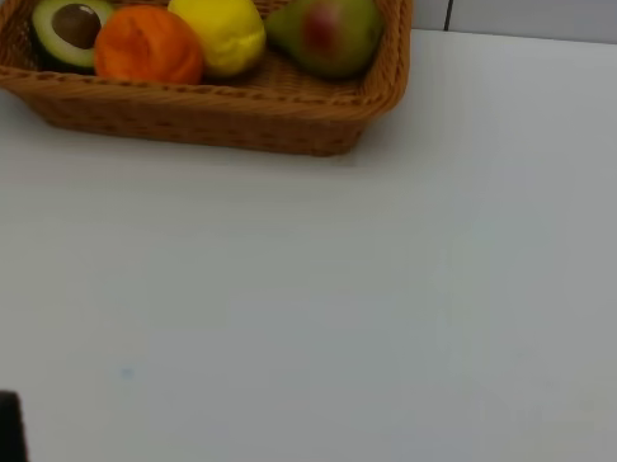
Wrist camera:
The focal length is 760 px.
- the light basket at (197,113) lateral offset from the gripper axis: Left by 7.4 cm.
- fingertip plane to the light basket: 38.7 cm.
